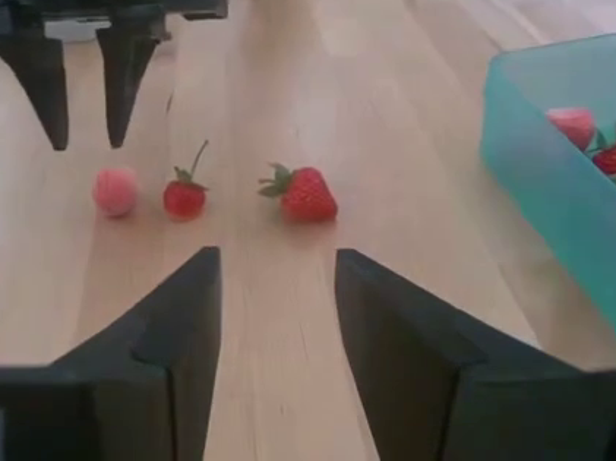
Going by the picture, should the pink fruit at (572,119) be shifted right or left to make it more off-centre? right
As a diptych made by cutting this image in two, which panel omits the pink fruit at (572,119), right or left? left
